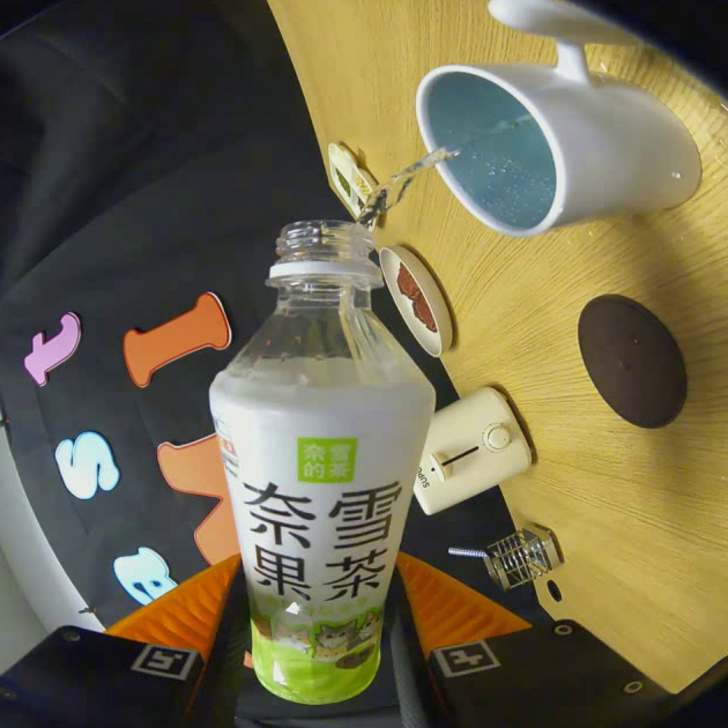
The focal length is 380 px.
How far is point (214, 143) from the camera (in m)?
0.82
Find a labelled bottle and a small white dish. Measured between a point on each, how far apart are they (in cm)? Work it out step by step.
Labelled bottle: at (321, 392), depth ≈ 7.7 cm
Small white dish: at (429, 288), depth ≈ 46.5 cm
Difference in the image plane ≈ 21.9 cm
Depth difference = 46.5 − 7.7 = 38.8 cm
Distance = √(difference in the image plane² + depth difference²) = √(21.9² + 38.8²) = 44.6 cm
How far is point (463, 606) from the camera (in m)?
0.09
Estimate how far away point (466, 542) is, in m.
0.68
